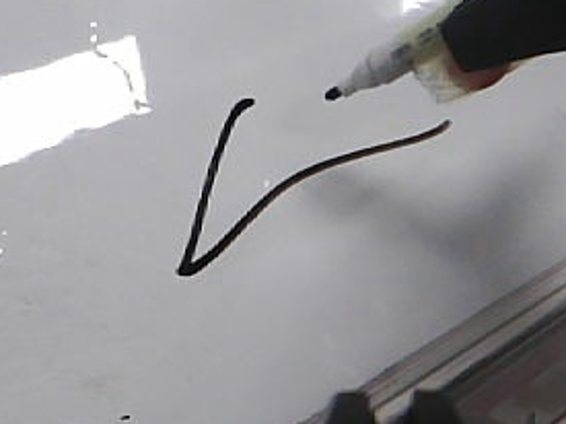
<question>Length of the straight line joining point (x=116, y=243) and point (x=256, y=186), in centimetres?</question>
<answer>Close to 6.4 centimetres.</answer>
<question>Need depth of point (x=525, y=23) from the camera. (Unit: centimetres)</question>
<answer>Somewhere near 35.0 centimetres.</answer>
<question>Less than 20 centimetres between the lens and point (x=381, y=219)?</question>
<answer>No.</answer>
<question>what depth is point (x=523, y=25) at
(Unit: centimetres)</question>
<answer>Roughly 35.1 centimetres.</answer>
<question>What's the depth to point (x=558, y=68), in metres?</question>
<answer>Close to 0.517 metres.</answer>
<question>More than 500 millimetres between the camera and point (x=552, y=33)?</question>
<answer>No.</answer>
